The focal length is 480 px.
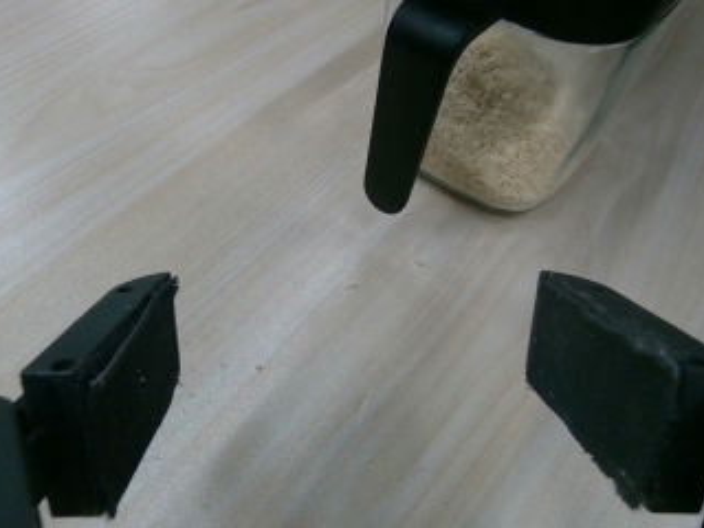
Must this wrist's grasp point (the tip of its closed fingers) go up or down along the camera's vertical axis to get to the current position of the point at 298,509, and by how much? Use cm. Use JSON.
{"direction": "down", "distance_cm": 5.3}

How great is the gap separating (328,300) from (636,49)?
0.347 ft

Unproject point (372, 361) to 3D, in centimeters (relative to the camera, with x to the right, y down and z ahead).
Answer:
(0.6, 2.8, 14.0)

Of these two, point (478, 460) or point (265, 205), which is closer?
point (478, 460)

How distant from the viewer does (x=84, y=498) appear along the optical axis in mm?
63

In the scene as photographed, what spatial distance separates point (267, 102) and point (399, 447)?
0.15 meters

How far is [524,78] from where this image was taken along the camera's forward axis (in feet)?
0.43

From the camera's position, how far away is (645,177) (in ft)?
0.62

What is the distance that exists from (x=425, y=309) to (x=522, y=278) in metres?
0.04

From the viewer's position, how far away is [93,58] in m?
0.22

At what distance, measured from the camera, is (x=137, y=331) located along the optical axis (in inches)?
2.96

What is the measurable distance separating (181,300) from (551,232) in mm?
127

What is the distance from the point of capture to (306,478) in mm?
121

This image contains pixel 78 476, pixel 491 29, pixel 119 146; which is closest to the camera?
pixel 78 476

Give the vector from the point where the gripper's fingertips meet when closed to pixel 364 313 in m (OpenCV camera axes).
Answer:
(0.002, 0.008, 0.035)

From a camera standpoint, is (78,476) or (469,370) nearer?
(78,476)

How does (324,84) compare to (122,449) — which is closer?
(122,449)

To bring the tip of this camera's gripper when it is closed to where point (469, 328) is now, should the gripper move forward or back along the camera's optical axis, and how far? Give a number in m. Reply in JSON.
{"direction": "forward", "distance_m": 0.034}

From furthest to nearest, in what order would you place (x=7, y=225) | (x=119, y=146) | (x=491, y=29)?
1. (x=119, y=146)
2. (x=7, y=225)
3. (x=491, y=29)

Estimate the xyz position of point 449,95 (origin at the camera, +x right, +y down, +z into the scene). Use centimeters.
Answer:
(2.9, -5.1, 14.6)

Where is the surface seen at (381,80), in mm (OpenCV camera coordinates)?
(7, -46, 120)

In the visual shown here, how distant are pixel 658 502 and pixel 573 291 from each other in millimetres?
34

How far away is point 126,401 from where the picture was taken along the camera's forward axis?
0.234 feet

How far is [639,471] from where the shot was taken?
7.1 cm

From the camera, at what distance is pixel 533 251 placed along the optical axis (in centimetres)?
16.6

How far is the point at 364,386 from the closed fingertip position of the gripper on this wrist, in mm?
35

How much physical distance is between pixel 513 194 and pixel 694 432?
0.11m
